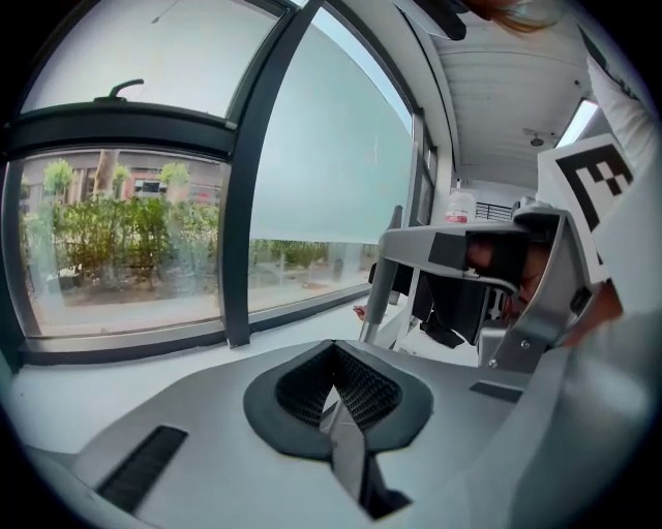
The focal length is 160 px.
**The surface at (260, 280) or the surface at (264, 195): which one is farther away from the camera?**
the surface at (260, 280)

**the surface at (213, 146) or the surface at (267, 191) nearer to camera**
the surface at (213, 146)

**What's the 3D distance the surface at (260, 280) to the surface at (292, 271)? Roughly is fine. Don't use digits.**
fifteen centimetres

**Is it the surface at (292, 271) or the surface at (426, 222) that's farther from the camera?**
the surface at (426, 222)

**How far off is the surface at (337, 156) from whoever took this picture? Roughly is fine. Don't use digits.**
seventy centimetres

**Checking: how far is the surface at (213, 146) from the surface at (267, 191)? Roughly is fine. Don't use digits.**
twenty-three centimetres

